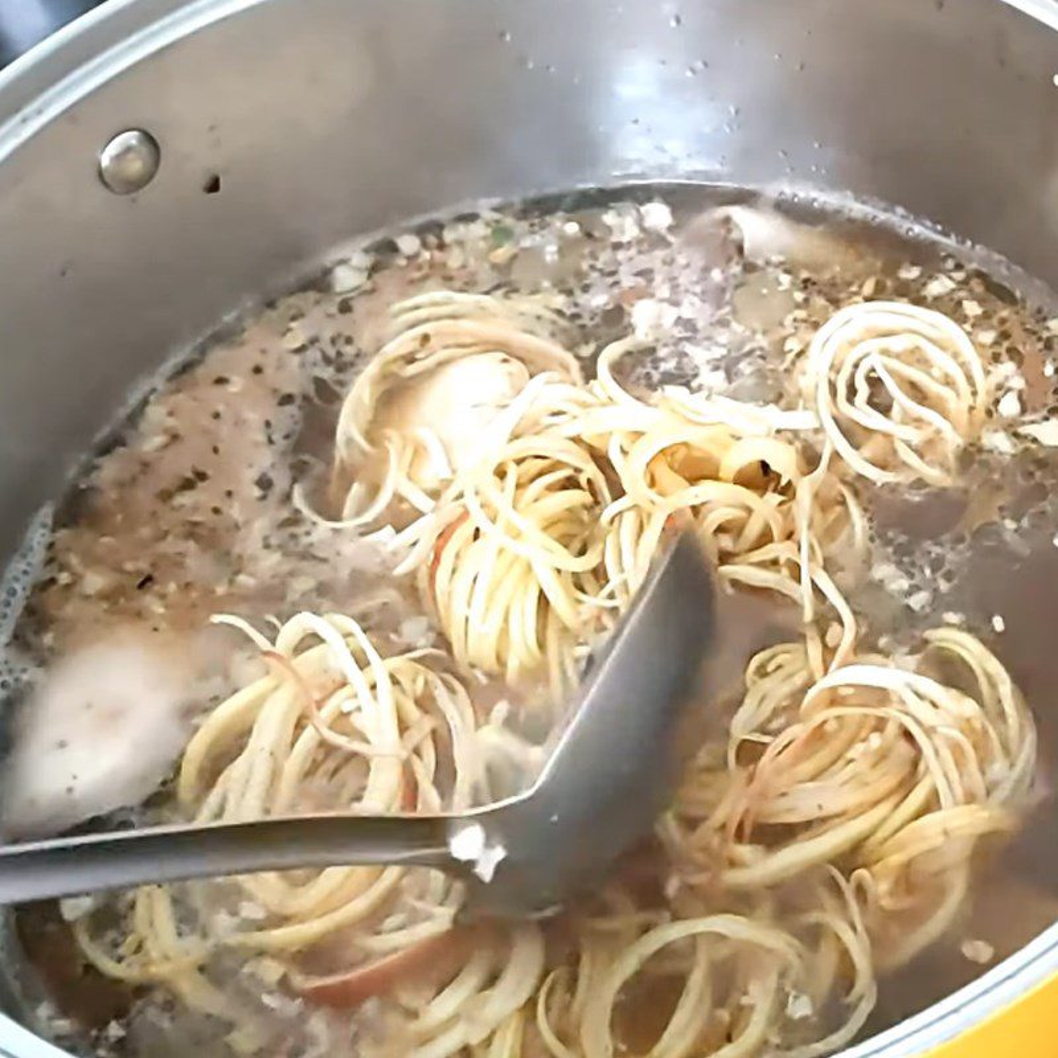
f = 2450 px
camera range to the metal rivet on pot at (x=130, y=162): 54 centimetres
